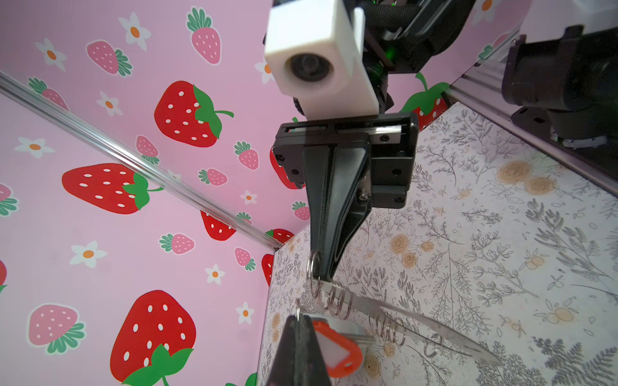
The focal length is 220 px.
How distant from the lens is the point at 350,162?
5.36 inches

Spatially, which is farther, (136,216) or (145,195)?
(145,195)

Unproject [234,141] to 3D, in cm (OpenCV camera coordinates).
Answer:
(-19.6, -17.2, 64.5)

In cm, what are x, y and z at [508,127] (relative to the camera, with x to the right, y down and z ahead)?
(36.1, -12.3, 37.4)

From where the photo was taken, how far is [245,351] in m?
0.61

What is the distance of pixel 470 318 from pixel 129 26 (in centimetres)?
82.6

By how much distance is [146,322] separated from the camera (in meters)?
0.51

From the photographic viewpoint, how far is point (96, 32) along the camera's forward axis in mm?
499

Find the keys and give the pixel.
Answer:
(338, 347)

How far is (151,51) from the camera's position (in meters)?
0.52

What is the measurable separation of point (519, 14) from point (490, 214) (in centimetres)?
44.7

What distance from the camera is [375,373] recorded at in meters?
0.34

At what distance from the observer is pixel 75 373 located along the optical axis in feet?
1.30

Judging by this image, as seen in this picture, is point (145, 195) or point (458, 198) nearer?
point (458, 198)

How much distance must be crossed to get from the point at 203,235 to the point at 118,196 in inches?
10.01

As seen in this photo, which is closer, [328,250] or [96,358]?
[328,250]

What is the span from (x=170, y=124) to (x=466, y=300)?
0.76 metres

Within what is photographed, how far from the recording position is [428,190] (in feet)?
1.44
